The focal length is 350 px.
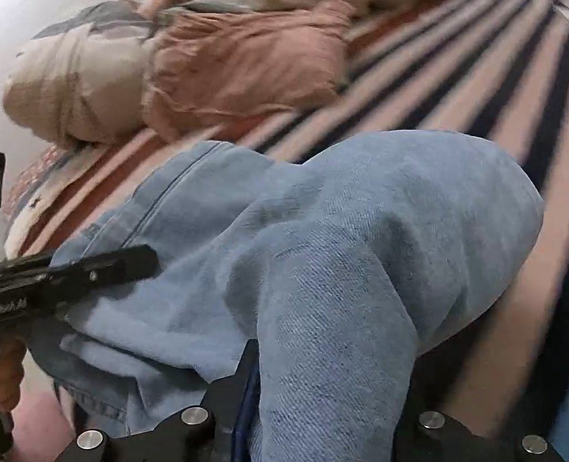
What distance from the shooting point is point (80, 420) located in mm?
219

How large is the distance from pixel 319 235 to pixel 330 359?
1.21 inches

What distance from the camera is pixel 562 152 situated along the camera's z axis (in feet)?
0.771

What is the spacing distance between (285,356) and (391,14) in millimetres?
833

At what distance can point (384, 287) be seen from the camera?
7.8 centimetres

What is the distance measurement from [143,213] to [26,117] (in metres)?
0.624

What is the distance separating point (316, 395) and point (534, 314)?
0.166m

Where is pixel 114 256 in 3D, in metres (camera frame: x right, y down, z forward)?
(-0.097, 0.013, 0.182)

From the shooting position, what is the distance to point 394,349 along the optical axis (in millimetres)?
74

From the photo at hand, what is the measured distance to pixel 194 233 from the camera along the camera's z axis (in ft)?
0.647

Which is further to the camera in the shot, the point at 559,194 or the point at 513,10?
the point at 513,10

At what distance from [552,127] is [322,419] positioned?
353 millimetres

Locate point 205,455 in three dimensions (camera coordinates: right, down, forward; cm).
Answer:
(-1.9, 5.0, 6.6)

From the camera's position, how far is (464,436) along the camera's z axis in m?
0.063

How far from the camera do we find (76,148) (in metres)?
0.771

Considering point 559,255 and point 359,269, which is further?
point 559,255

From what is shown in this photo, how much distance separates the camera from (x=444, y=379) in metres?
0.159

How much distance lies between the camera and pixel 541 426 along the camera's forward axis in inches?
4.62

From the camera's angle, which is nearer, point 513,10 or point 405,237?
point 405,237

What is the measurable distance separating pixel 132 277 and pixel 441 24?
0.691 m

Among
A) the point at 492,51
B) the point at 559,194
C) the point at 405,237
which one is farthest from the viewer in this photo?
the point at 492,51

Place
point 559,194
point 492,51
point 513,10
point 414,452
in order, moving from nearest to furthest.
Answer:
point 414,452 < point 559,194 < point 492,51 < point 513,10

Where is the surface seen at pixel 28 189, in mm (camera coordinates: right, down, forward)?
(-686, -125, 749)
